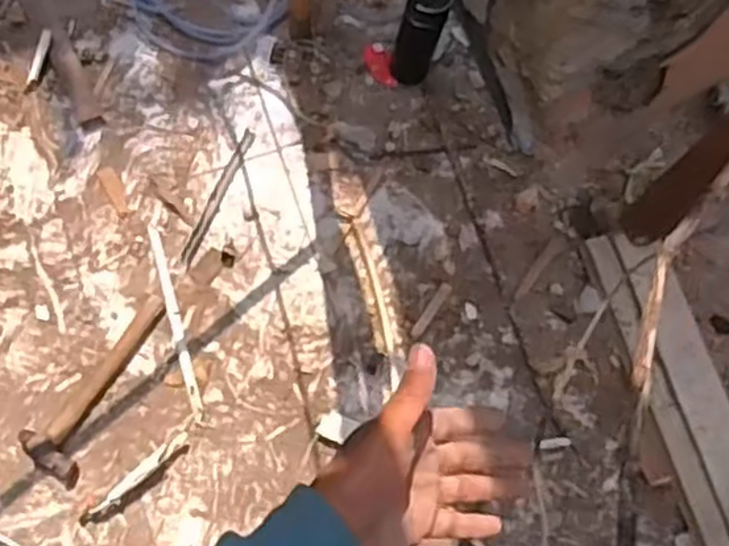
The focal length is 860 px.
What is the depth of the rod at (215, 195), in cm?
149.1
